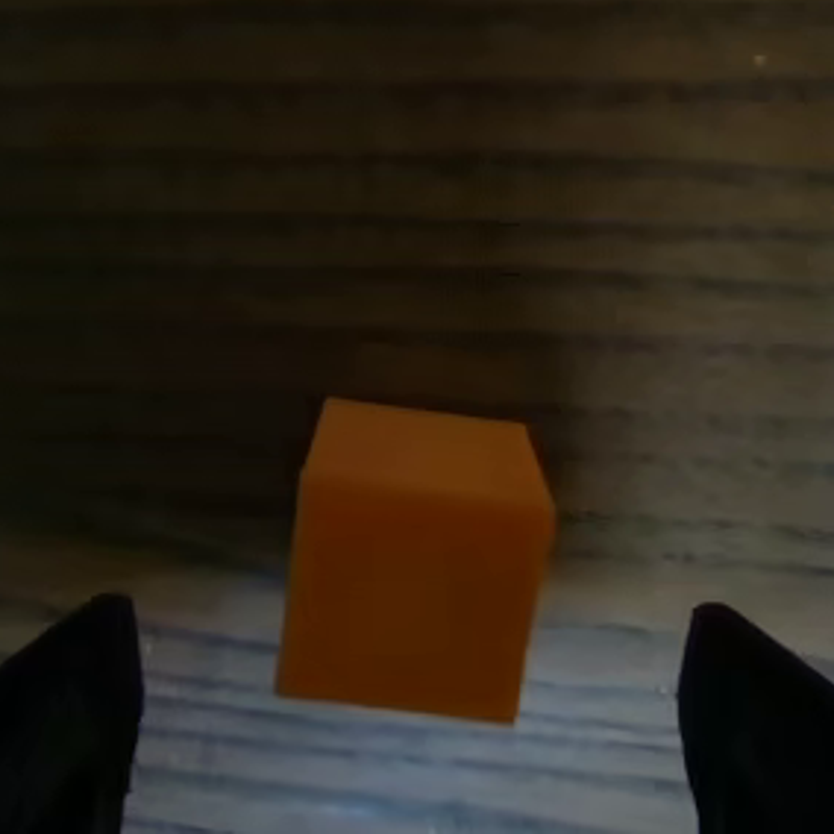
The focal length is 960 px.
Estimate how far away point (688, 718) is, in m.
0.09
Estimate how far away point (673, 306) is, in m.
0.12
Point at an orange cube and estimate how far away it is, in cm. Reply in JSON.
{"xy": [424, 506], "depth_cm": 9.5}
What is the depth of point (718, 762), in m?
0.08
